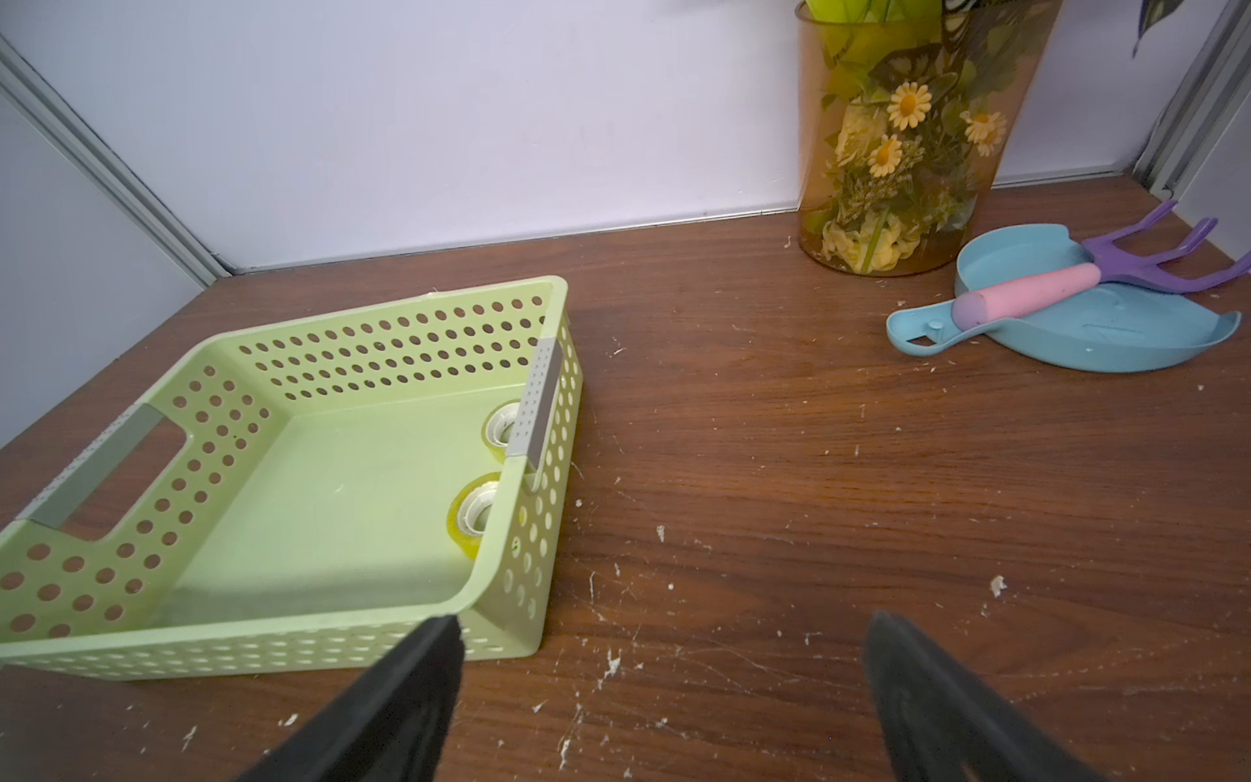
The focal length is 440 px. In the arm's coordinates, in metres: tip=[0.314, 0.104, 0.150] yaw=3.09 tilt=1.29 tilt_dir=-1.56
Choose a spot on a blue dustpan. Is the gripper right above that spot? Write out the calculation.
Blue dustpan: at (1122, 327)
Where the gripper would land: (726, 771)
Offset right in the picture: about 0.286 m
Offset up in the picture: about 0.207 m
Picture right, in the arm's axes = (cos(yaw), sin(yaw)) = (cos(3.09), sin(3.09)) = (-0.999, 0.052)
Picture up, in the arm's axes = (-sin(yaw), cos(yaw)) = (-0.052, -0.999)
Move = offset right * picture right + offset up * picture up = 0.286 * (-0.999, 0.052) + 0.207 * (-0.052, -0.999) = (-0.296, -0.192) m
Goal = tip + move = (0.314, 0.104) + (-0.296, -0.192) = (0.018, -0.088) m
Distance to move = sqrt((-0.296)^2 + (-0.192)^2) = 0.353 m
Lined up (within 0.02 m)? 0.353 >= 0.02, so no
